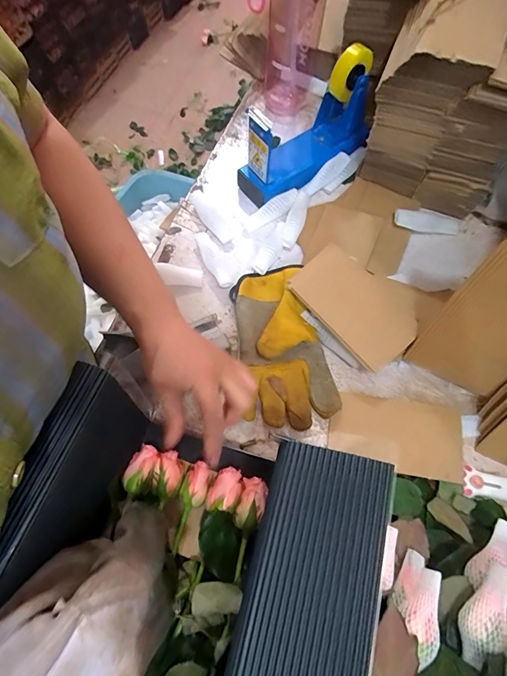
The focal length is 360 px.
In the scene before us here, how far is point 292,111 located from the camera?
1.945 ft

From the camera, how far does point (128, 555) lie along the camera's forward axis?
0.196 metres

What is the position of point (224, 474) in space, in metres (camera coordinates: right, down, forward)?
(-0.027, 0.129, 0.336)

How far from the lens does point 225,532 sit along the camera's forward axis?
1.064 feet

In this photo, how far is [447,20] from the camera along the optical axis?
377 mm

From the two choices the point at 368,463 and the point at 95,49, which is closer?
the point at 368,463

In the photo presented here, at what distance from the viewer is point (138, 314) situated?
31.6cm

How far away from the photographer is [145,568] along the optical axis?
0.196m

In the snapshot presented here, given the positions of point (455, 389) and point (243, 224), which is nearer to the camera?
point (455, 389)

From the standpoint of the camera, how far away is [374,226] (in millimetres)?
488

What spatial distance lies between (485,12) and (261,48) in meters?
0.331

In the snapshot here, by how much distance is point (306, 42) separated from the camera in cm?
53.7

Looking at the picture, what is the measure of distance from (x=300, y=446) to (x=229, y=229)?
371 millimetres

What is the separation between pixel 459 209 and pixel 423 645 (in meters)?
0.502

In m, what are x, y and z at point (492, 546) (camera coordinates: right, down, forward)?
(0.214, 0.187, 0.326)

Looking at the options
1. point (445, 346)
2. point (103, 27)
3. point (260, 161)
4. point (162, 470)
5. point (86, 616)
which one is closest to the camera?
point (86, 616)

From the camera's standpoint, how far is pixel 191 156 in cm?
173.0

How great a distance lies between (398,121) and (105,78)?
196.3 centimetres

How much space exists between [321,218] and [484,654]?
47.3cm

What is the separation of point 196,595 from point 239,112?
2.142 ft

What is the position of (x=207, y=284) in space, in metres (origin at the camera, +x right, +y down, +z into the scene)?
(-0.061, -0.069, 0.474)

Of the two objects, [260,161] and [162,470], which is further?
[260,161]

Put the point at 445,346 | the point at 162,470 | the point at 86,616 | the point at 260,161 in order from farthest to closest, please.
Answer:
the point at 260,161
the point at 445,346
the point at 162,470
the point at 86,616
